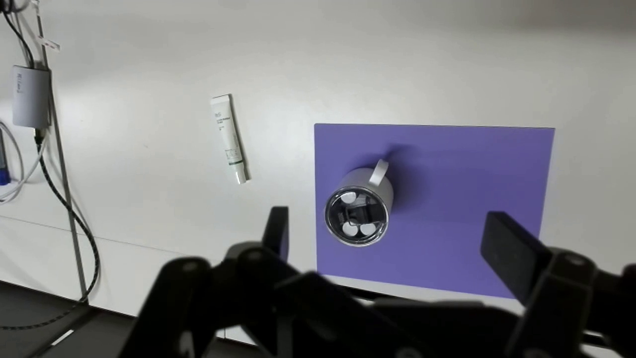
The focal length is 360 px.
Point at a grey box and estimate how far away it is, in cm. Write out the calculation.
Position in the image: (31, 97)
Opposite edges: (31, 68), (31, 127)
Span in pixels = 127 − 68 = 59 px
Real span ≈ 10.5 cm
Distance from the camera = focal length × real span ÷ span in pixels = 360 × 10.5 ÷ 59 = 64.1 cm
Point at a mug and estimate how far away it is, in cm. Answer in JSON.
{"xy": [382, 185], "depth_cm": 49.8}
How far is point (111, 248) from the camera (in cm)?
74.4
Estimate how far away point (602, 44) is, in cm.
43.7
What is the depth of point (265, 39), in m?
0.54
